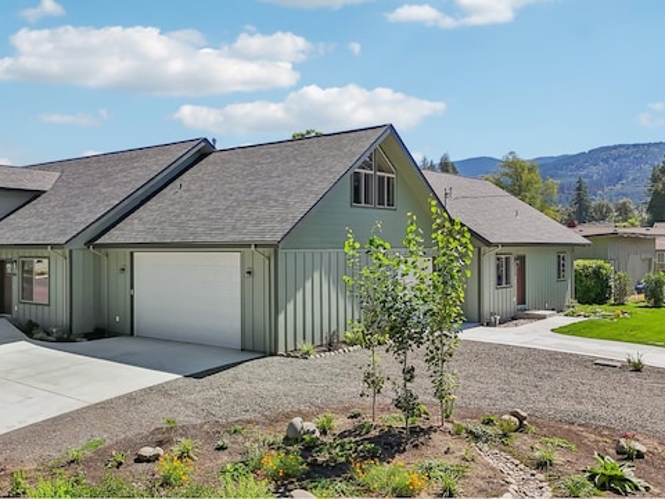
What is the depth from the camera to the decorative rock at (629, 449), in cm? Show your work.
Opposite edges: (615, 447), (647, 450)
Actual size across the view ≈ 35.3 cm
Size in the image = √((647 - 615)² + (450 - 447)²) = 32 px
Focal length ≈ 530 px
Distance = focal length × actual size / size in the image = 530 × 35.3 / 32 = 584.7 cm
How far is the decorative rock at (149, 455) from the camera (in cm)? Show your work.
Opposite edges: (135, 454), (164, 454)
Actual size across the view ≈ 31.1 cm
Size in the image = 164 - 135 = 29 px
Distance = focal length × actual size / size in the image = 530 × 31.1 / 29 = 568.4 cm
